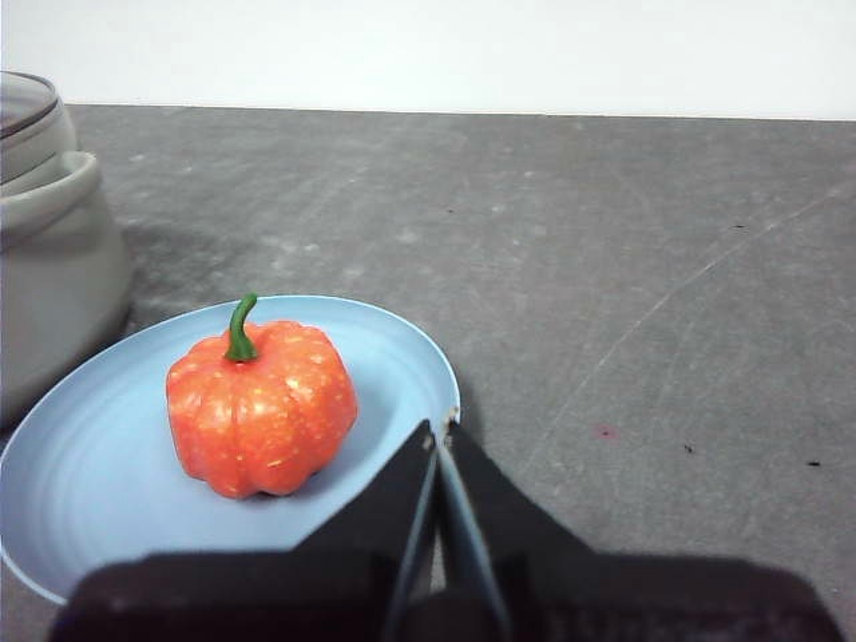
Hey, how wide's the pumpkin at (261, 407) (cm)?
7.7 cm
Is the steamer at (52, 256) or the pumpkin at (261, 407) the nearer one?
The pumpkin
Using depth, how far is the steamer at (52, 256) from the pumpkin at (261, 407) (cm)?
13.4 cm
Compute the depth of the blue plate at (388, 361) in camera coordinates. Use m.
0.330 m
